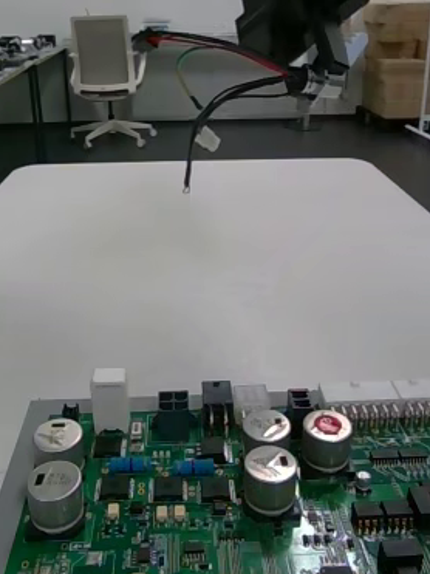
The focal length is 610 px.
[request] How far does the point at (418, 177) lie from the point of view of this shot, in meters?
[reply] ~3.727 meters
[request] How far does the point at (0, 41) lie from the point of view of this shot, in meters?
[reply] ~4.146 meters
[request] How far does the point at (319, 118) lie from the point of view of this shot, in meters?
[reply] ~5.346 meters
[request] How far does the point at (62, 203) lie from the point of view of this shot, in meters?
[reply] ~0.991 meters
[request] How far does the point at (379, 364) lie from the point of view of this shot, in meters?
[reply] ~0.563 meters
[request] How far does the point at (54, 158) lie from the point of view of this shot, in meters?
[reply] ~4.136 meters
